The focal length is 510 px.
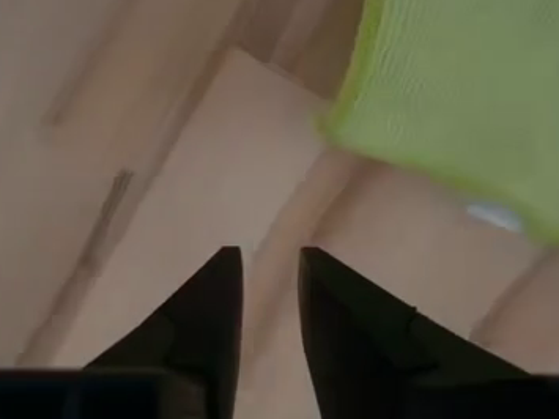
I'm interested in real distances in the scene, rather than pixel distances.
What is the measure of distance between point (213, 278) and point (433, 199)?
4.38 inches

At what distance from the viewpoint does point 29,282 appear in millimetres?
173

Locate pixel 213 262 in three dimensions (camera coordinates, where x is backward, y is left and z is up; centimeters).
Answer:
(-9.5, 1.3, -1.0)

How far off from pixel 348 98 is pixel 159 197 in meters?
0.067

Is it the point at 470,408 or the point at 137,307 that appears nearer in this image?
the point at 470,408

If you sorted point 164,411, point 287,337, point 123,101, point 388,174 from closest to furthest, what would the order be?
point 164,411 < point 123,101 < point 388,174 < point 287,337

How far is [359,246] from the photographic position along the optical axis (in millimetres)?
183

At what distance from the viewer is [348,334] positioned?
0.251ft

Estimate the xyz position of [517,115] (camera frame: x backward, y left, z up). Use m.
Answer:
(-0.166, -0.074, 0.030)

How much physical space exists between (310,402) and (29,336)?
11.6 centimetres

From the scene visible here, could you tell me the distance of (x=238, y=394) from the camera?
210 millimetres

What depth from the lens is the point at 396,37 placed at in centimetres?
14.9

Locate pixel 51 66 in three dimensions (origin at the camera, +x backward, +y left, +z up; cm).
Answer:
(-14.0, 6.6, 4.1)

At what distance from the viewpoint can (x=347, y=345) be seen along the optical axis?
3.06 inches

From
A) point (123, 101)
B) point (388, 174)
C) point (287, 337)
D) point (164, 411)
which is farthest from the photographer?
point (287, 337)

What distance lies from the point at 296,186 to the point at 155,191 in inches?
1.82

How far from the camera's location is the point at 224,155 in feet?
0.526

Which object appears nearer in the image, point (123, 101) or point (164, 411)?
point (164, 411)

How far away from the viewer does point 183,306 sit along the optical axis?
0.249ft

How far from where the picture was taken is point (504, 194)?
7.07 inches

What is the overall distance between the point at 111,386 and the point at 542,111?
0.168 meters

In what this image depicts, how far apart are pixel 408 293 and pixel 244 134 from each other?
88 millimetres

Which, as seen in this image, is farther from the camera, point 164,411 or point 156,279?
point 156,279
